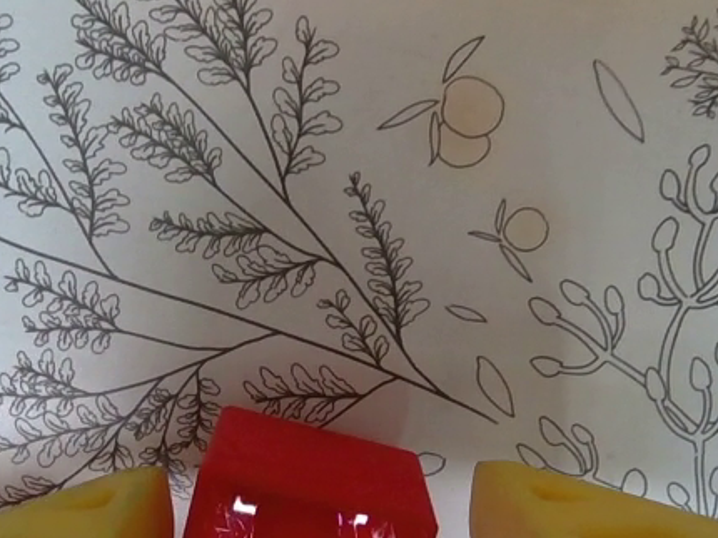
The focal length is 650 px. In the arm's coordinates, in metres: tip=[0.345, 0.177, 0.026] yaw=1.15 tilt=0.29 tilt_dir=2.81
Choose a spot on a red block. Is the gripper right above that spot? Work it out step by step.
Red block: at (311, 527)
Where the gripper would land: (322, 495)
Offset right in the image ≈ -0.001 m
Offset up in the image ≈ 0.003 m
Image right, in the arm's axes = (cos(yaw), sin(yaw)) = (cos(1.15), sin(1.15)) = (0.408, 0.913)
Image up, in the arm's axes = (-sin(yaw), cos(yaw)) = (-0.913, 0.408)
Move = offset right × image right + offset up × image up = -0.001 × (0.408, 0.913) + 0.003 × (-0.913, 0.408) = (-0.003, 0.000) m
New position = tip + move = (0.345, 0.177) + (-0.003, 0.000) = (0.342, 0.177) m
Distance to move = √((-0.003)² + 0.000²) = 0.003 m
Lined up (within 0.02 m)? 0.003 < 0.02, so yes
